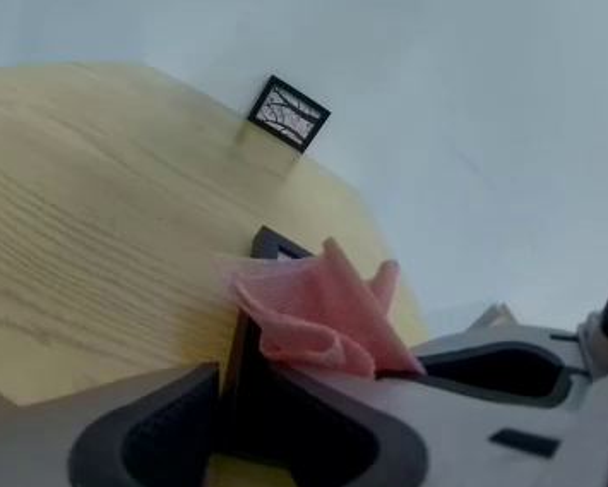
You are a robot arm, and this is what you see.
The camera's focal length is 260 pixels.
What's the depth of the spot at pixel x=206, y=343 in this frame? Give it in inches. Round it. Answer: Approximately 4 inches.
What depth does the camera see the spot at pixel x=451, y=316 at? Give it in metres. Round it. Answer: Estimated at 0.94 metres.
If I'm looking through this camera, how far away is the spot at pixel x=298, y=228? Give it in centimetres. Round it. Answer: Somewhere near 27 centimetres.
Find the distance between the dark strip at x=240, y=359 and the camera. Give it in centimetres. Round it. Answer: That's 12 centimetres.
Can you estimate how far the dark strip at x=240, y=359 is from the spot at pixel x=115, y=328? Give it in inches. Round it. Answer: I get 2 inches.
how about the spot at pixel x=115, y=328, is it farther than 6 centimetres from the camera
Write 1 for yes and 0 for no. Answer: 1
